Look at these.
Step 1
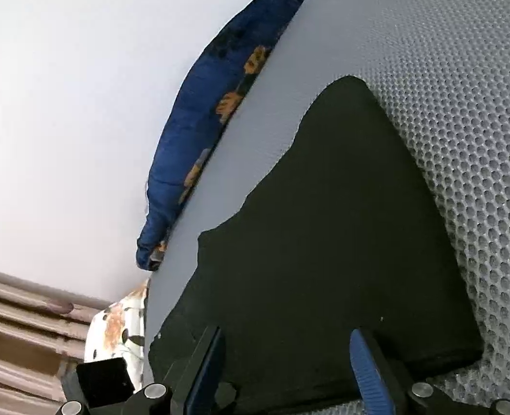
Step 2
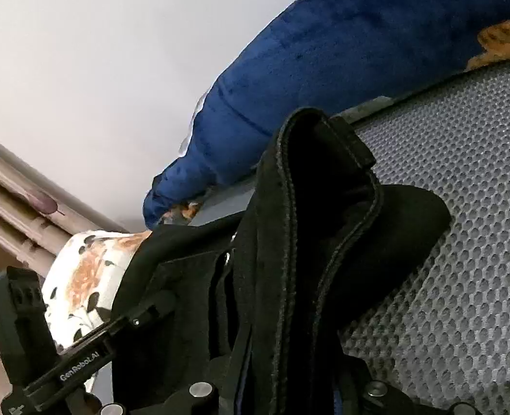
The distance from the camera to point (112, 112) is 23.2 in.
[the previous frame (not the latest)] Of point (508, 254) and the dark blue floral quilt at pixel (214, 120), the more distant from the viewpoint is the dark blue floral quilt at pixel (214, 120).
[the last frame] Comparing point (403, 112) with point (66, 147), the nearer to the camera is point (403, 112).
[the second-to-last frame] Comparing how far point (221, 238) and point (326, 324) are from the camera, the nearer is point (326, 324).
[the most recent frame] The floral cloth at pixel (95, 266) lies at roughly 26.0 in from the camera.
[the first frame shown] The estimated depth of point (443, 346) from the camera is 3.4 in.
